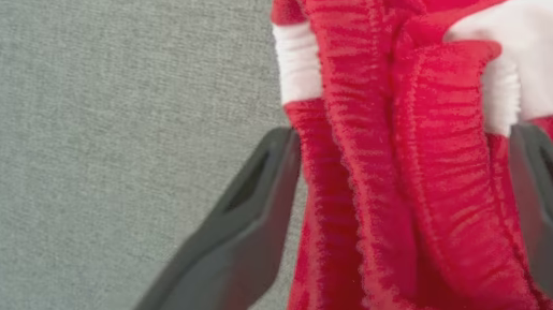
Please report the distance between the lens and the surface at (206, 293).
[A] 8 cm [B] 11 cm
A

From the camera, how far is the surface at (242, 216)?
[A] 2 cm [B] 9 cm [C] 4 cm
B

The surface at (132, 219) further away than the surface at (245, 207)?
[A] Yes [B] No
A

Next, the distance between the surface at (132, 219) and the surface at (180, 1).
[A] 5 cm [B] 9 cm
B

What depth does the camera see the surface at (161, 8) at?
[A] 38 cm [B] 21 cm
B

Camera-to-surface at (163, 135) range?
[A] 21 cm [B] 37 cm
A

